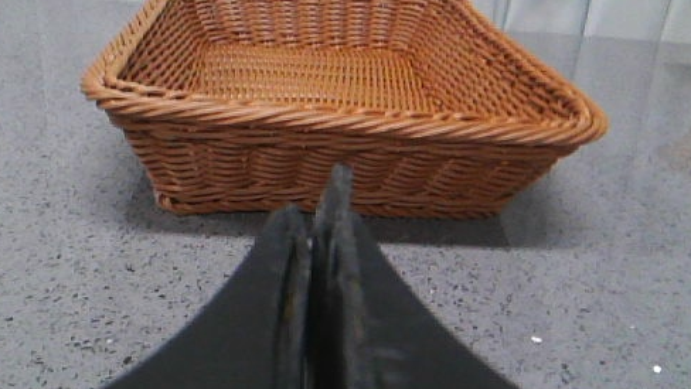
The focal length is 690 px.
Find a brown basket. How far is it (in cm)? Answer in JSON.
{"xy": [245, 84], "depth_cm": 49.8}
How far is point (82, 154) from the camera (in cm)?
39.0
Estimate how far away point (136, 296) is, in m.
0.28
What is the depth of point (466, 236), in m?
0.34
